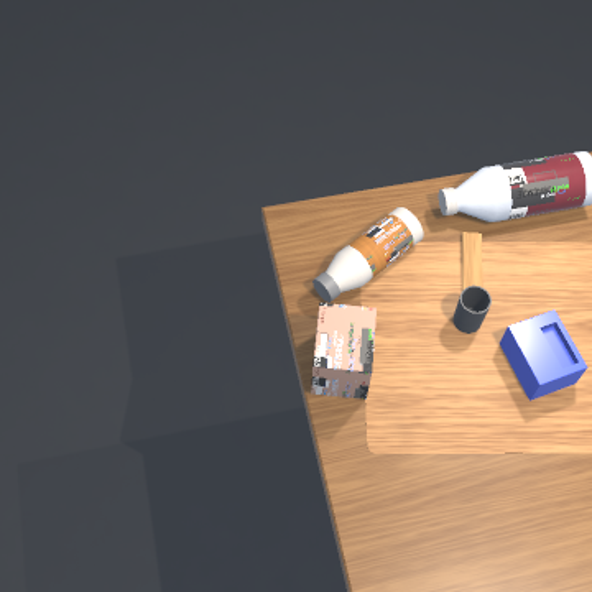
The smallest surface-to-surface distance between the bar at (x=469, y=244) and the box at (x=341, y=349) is 11.2 centimeters.
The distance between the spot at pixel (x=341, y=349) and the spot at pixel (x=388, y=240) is 15.5 centimeters.
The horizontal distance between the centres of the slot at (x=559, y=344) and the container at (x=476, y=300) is 9.6 centimeters.
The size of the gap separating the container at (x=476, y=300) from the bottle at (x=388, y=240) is 8.2 centimeters.
